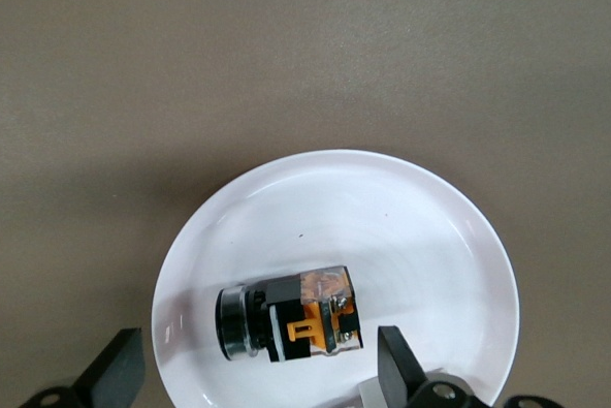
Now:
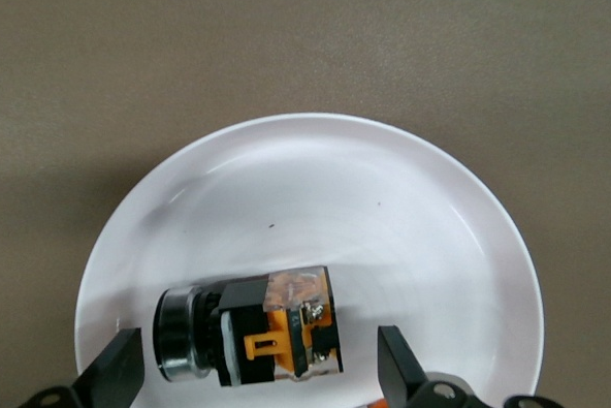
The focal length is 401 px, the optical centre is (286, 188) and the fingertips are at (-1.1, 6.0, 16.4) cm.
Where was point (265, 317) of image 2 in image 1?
[302, 308]
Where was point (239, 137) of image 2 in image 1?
[272, 170]
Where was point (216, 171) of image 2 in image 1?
[254, 196]
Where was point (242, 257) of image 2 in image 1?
[278, 260]
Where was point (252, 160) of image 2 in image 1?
[283, 185]
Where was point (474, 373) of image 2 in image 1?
[467, 347]
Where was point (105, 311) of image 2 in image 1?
[171, 309]
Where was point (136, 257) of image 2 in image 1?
[195, 265]
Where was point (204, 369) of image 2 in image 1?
[255, 350]
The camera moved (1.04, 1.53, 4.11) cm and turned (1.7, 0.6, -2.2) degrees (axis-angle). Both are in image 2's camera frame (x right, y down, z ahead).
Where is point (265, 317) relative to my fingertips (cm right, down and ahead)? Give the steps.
Match in image 1: (302, 308)
Lens distortion: small
With the camera's turn undone = (302, 308) rotated by (-1.7, -0.6, 2.2) degrees = (293, 321)
Parallax in x = 293 − 265 = 28 px
Pixels from centre = 293 − 286 = 7 px
Depth = (focal length × move right − pixels from centre × move ahead) / parallax = (401 × 1.04 − 7 × 4.11) / 28 = (417.04 − 28.77) / 28 = 388.27 / 28 = 13.9 cm
Right of the camera = (x − centre x) × depth / focal length = (265 − 286) × 13.9 / 401 = -0.7 cm
Down from the camera = (y − centre y) × depth / focal length = (317 − 188) × 13.9 / 401 = 4.5 cm
From the fingertips = (right, down, depth) − fingertips = (-0.7, 4.5, 13.9) − (-1.1, 6.0, 16.4) = (0.4, -1.5, -2.5) cm
Between the fingers? maybe
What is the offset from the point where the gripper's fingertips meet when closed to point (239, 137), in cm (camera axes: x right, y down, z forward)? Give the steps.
Match in image 1: (272, 170)
Lens distortion: small
With the camera's turn undone = (272, 170) rotated by (-1.7, -0.6, 2.2) degrees = (268, 181)
Parallax in y = 181 − 137 = 44 px
Pixels from centre = 181 − 188 = -7 px
Depth = (focal length × move down − pixels from centre × move ahead) / parallax = (401 × 1.53 − (-7) × 4.11) / 44 = (613.53 − (-28.77)) / 44 = 642.3 / 44 = 14.6 cm
Right of the camera = (x − centre x) × depth / focal length = (239 − 286) × 14.6 / 401 = -1.7 cm
Down from the camera = (y − centre y) × depth / focal length = (137 − 188) × 14.6 / 401 = -1.9 cm
From the fingertips = (right, down, depth) − fingertips = (-1.7, -1.9, 14.6) − (-1.1, 6.0, 16.4) = (-0.6, -7.9, -1.8) cm
Between the fingers? no
